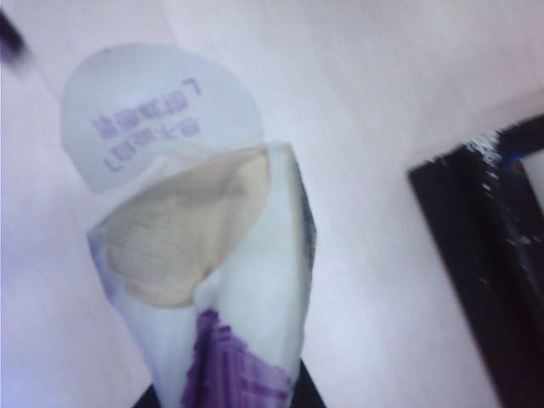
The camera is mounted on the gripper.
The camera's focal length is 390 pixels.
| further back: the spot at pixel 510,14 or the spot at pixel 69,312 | the spot at pixel 510,14 |
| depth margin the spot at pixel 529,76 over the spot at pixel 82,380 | 5.7cm |
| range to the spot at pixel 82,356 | 21.5cm |
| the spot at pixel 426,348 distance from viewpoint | 23.2cm |
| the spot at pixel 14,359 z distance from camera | 21.1cm |
